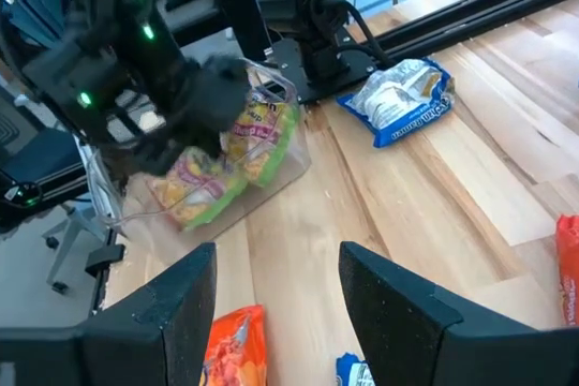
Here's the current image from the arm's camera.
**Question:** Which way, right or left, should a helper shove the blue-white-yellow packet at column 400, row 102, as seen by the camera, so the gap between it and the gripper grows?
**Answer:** right

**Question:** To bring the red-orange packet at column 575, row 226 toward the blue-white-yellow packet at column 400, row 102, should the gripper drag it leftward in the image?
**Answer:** yes

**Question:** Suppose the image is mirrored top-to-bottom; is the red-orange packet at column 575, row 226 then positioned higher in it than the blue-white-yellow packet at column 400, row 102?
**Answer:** yes

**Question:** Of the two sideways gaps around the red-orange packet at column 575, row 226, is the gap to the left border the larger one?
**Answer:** yes

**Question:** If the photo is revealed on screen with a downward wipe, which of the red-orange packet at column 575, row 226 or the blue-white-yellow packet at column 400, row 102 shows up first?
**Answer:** the blue-white-yellow packet

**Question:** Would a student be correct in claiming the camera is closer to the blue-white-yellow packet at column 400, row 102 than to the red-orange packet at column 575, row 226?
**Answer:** no

